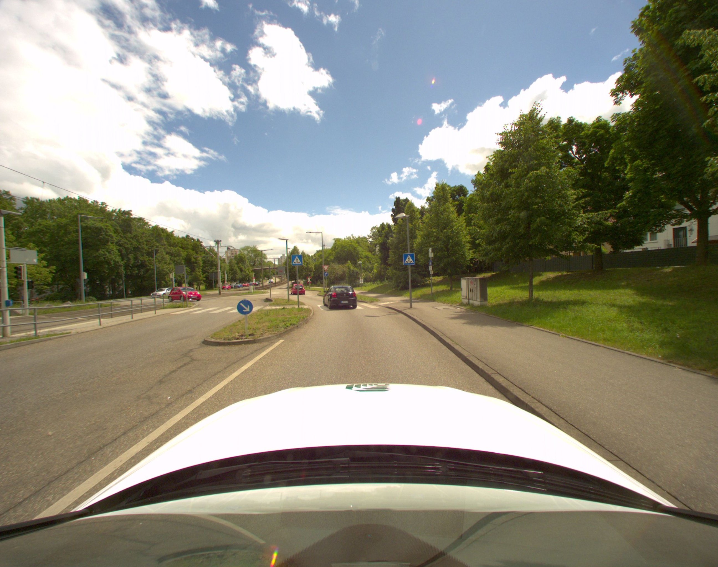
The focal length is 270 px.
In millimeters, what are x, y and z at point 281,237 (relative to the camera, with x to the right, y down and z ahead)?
(-6145, -3244, 20077)

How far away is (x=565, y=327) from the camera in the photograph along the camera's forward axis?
6.49m

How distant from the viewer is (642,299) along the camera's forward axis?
9.07 metres

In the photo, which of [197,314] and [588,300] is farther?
[197,314]

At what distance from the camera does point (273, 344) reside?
670 centimetres

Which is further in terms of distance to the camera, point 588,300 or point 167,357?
point 588,300

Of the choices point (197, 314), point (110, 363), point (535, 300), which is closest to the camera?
point (110, 363)

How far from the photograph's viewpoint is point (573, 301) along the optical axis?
10021 millimetres

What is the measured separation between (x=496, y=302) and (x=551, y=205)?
4.75m

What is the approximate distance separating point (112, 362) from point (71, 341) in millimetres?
3844

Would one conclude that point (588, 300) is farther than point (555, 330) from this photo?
Yes

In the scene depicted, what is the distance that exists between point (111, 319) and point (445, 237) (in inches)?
786

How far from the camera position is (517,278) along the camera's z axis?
75.3 ft

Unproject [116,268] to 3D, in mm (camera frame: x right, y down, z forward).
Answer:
(-39111, -2147, 42504)

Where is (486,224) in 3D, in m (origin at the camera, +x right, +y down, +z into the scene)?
(5.75, -2.66, 12.60)

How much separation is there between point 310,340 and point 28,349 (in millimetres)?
6991

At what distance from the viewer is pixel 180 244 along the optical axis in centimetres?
6598

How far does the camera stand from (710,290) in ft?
30.3

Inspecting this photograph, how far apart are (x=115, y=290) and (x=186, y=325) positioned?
53643 mm

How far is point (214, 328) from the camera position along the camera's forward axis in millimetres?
9507

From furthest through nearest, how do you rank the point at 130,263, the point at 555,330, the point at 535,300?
the point at 130,263 → the point at 535,300 → the point at 555,330

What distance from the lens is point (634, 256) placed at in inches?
1027

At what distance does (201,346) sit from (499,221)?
11747mm
